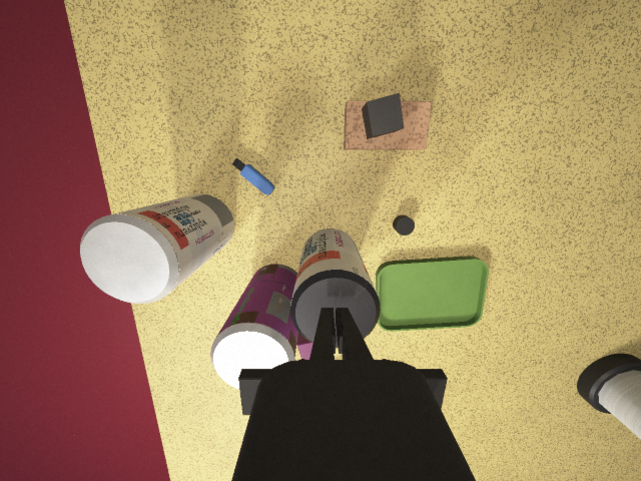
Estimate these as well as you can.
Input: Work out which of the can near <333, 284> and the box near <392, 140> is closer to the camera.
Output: the can
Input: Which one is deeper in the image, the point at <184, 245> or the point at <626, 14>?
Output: the point at <626, 14>
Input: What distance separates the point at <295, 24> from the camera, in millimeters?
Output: around 223 mm
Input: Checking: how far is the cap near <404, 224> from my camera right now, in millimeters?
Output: around 265 mm
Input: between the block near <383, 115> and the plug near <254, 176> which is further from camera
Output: the plug
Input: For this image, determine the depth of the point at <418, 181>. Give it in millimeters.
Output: around 265 mm
